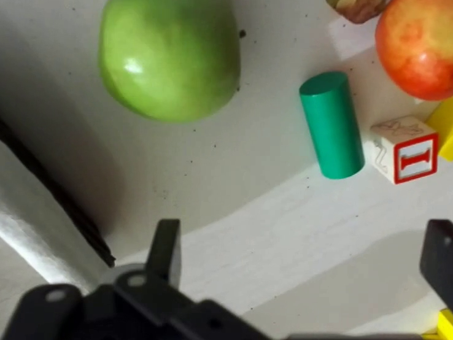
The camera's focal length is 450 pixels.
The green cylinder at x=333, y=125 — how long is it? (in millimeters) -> 66 mm
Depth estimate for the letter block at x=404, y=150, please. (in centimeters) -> 28 cm
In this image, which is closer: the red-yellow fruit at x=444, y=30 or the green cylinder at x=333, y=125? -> The red-yellow fruit
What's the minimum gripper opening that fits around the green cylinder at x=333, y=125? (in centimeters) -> 3 cm
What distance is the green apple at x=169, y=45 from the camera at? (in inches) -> 8 in
